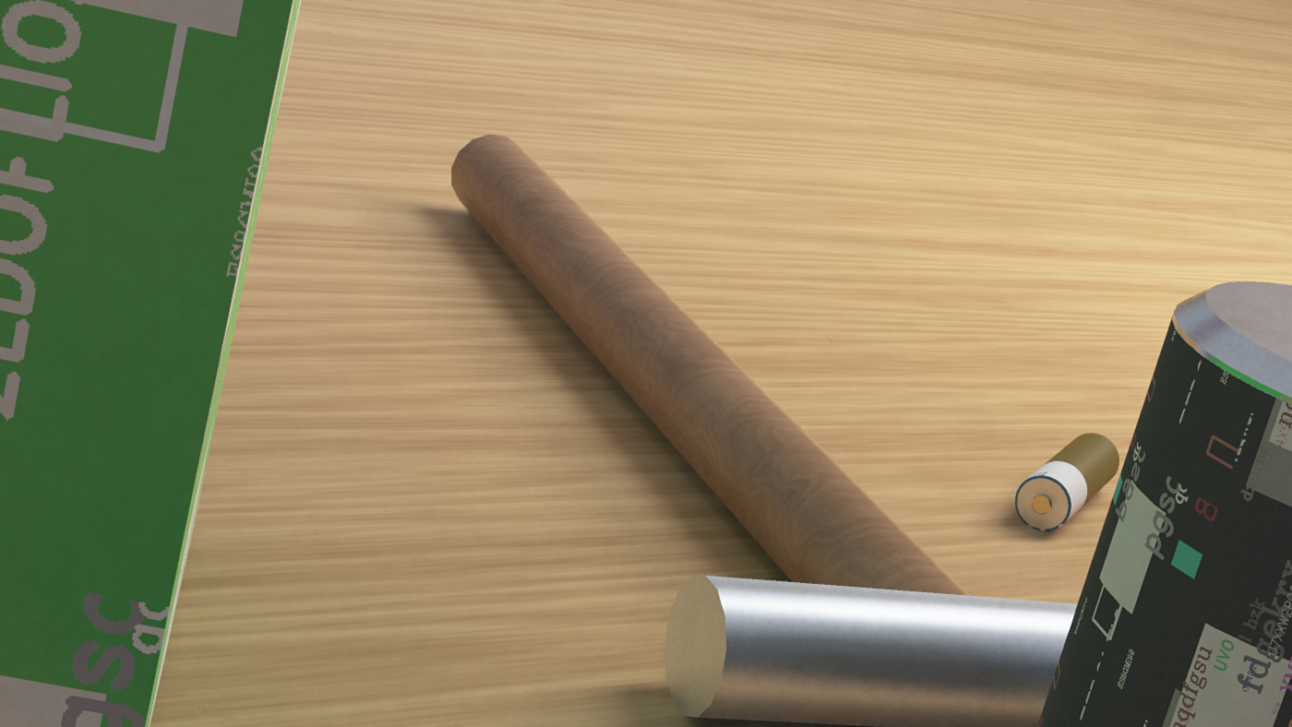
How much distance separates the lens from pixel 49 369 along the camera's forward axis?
1.001 feet

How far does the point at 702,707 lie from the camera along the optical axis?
1.497 ft

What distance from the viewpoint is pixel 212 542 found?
19.09 inches

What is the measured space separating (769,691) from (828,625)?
0.017 metres

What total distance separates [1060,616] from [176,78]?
250mm

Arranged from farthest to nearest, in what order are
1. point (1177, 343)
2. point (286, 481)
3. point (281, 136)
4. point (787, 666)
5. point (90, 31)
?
point (281, 136)
point (286, 481)
point (787, 666)
point (1177, 343)
point (90, 31)

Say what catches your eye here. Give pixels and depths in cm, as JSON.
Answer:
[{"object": "hammer", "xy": [782, 498], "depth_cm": 53.2}]

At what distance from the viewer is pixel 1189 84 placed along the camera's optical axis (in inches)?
53.85

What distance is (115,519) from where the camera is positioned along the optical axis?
0.313 m

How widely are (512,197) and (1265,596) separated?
0.364 m

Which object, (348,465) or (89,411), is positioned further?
(348,465)

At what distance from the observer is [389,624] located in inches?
18.50

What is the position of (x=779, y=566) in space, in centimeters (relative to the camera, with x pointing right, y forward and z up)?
(2.9, 53.7, -4.4)

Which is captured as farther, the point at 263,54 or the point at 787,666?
the point at 787,666

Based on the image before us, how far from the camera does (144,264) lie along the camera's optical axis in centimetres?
30.2

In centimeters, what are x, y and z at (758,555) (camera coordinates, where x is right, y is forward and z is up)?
(2.5, 54.9, -4.3)

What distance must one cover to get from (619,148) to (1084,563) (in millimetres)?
336

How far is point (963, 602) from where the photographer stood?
480 millimetres
